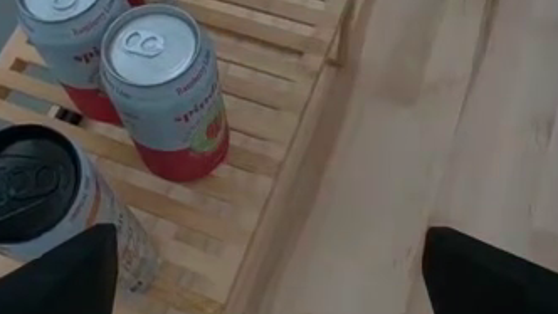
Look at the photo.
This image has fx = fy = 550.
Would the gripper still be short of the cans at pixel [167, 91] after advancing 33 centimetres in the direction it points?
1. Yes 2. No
2. No
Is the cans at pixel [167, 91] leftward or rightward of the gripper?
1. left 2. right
1. left
